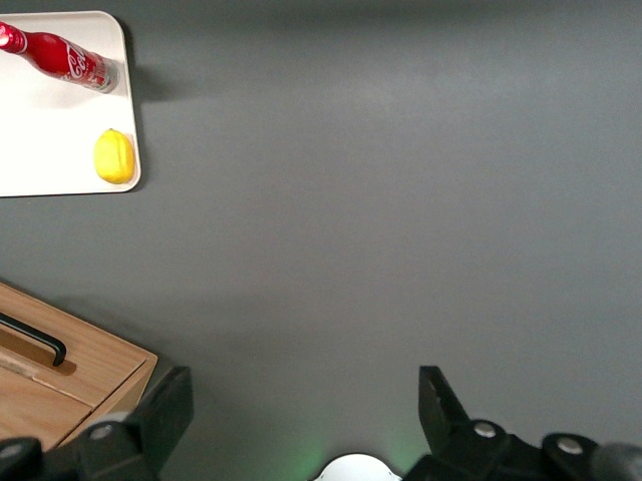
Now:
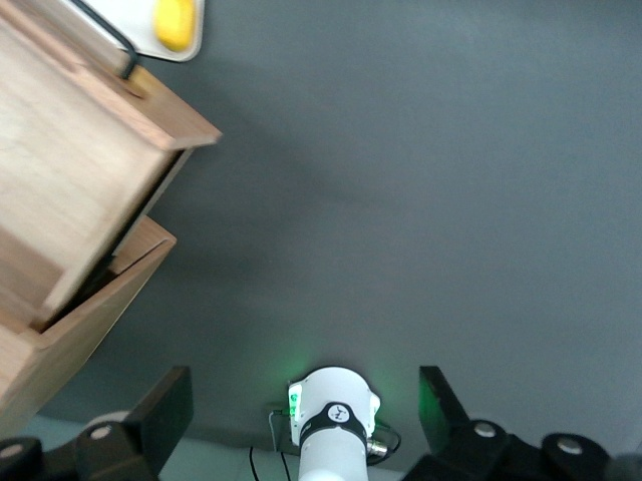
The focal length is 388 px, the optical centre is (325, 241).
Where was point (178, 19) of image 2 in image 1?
[116, 157]
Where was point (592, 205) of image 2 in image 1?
[559, 225]
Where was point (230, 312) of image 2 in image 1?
[227, 419]
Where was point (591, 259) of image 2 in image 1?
[578, 277]
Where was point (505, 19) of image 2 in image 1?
[412, 81]
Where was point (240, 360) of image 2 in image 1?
[249, 468]
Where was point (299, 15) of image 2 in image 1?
[225, 125]
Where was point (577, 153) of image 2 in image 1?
[524, 180]
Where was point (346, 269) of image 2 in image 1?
[332, 347]
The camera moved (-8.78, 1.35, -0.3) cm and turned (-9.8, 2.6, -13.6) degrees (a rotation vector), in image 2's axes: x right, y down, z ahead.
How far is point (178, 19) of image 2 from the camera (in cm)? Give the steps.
Same point in image 1: (116, 157)
Lens distortion: small
Corrected for the turn = (116, 157) rotated by (9.8, -2.6, 13.6) degrees = (114, 27)
Shift in x = 114 − 178 = -64 px
Pixels from centre = 114 − 325 = -211 px
Depth = (focal length × move right − pixels from centre × move ahead) ÷ shift = (388 × (-8.78) − (-211) × (-0.3)) ÷ (-64) = (-3406.64 − 63.3) ÷ (-64) = -3469.94 ÷ (-64) = 54.2 cm
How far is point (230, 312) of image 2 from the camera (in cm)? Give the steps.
Same point in image 1: (227, 419)
Lens distortion: small
Corrected for the turn = (227, 419) rotated by (9.8, -2.6, 13.6) degrees = (184, 318)
Shift in x = 184 − 230 = -46 px
Pixels from centre = 184 − 325 = -141 px
Depth = (focal length × move right − pixels from centre × move ahead) ÷ shift = (388 × (-8.78) − (-141) × (-0.3)) ÷ (-46) = (-3406.64 − 42.3) ÷ (-46) = -3448.94 ÷ (-46) = 75.0 cm
